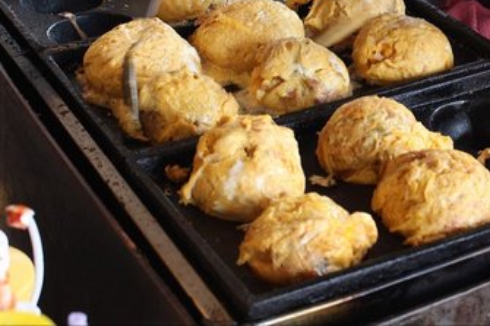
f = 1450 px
real length of the takoyaki ball seen at (306, 239) - 75 millimetres
estimated depth of the takoyaki ball seen at (306, 239) - 780 millimetres
estimated depth of the round mold in pan seen at (480, 123) - 937 millimetres
